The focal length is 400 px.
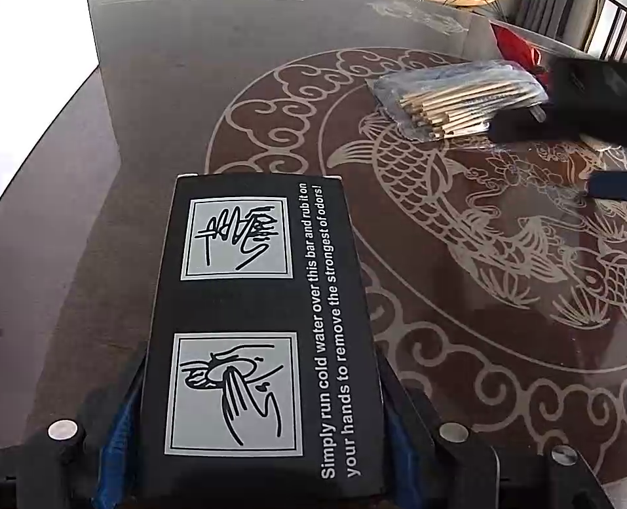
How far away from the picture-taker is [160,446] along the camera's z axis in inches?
3.09

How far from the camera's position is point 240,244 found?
11.3 centimetres

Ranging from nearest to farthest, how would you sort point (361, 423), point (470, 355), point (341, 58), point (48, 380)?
point (361, 423) < point (48, 380) < point (470, 355) < point (341, 58)

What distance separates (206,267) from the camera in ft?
0.351

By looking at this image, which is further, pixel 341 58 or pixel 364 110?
pixel 341 58

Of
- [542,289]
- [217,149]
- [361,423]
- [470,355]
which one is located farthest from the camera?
[217,149]

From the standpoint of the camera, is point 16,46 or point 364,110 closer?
point 16,46

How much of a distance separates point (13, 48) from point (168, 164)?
0.351ft

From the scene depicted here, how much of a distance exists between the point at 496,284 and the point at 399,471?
0.363ft

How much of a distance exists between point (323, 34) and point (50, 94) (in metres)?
0.225

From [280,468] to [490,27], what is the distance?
0.529m

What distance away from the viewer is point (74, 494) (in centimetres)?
5.5

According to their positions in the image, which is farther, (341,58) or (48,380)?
(341,58)

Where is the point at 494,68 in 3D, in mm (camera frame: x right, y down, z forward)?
(137, -132, 251)

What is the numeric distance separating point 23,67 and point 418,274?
22.0cm

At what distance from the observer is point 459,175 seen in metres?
0.206

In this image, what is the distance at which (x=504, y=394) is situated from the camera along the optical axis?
132 millimetres

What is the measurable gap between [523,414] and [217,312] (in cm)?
11.6

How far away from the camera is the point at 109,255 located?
14.7cm

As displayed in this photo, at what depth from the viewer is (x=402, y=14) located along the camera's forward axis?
1.251 feet

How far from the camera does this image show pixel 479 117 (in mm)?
222

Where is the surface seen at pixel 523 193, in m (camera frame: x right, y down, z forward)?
(0.121, -0.034, 0.206)

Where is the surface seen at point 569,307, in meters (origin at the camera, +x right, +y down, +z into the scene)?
(0.121, 0.024, 0.161)
